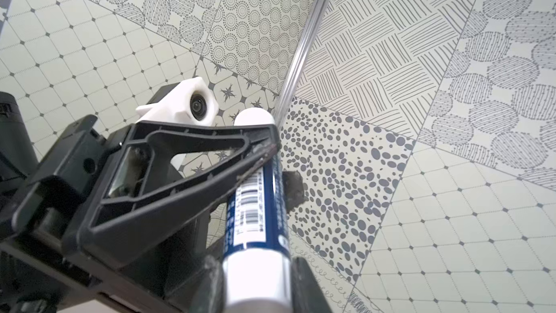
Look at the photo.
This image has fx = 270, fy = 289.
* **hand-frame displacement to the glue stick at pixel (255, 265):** right by 0.0 cm, up by 1.2 cm, back by 0.6 cm
